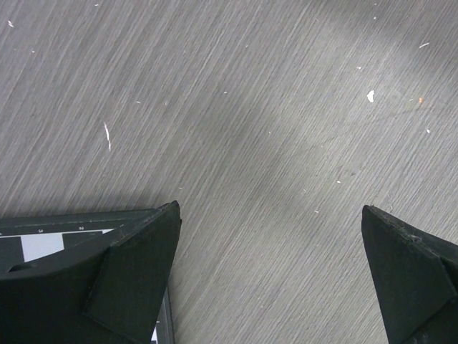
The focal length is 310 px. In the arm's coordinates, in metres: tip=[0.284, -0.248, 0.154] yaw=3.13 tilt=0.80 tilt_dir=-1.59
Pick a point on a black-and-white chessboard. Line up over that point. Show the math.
Black-and-white chessboard: pixel (13, 241)
Going straight down, the gripper lands at: (270, 183)
Error right in the picture ~ -0.224 m
Error up in the picture ~ -0.050 m
Picture right, in the arm's axes = (cos(yaw), sin(yaw)) = (cos(3.13), sin(3.13)) = (-1.000, 0.012)
Picture up, in the arm's axes = (-sin(yaw), cos(yaw)) = (-0.012, -1.000)
Move = error right * picture right + error up * picture up = -0.224 * (-1.000, 0.012) + (-0.050) * (-0.012, -1.000) = (0.225, 0.047) m
Goal = tip + move = (0.284, -0.248) + (0.225, 0.047) = (0.509, -0.201) m
Length of the move = sqrt(0.225**2 + 0.047**2) = 0.230 m
Lined up before the move (within 0.02 m)? 0.230 >= 0.02, so no
